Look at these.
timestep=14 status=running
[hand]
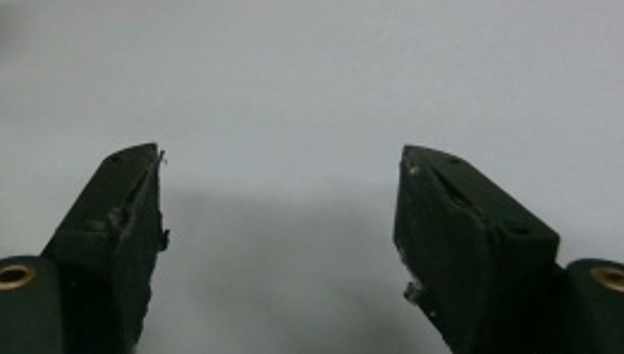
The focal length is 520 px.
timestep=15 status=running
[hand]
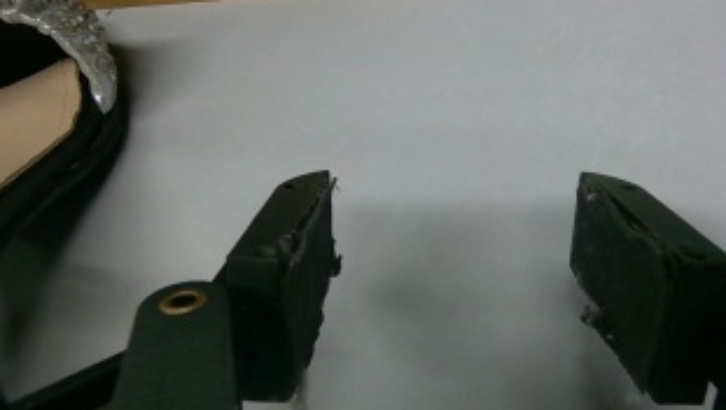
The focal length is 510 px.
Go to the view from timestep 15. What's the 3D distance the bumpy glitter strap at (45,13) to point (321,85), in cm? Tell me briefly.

It's about 8.8 cm.

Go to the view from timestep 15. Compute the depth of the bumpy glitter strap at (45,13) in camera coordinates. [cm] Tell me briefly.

Its depth is about 16.4 cm.

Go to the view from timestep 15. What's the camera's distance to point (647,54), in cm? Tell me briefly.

It's roughly 13.6 cm from the lens.

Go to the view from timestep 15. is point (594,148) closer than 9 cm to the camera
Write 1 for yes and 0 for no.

0

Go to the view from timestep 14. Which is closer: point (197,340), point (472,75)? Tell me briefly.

That would be point (197,340).

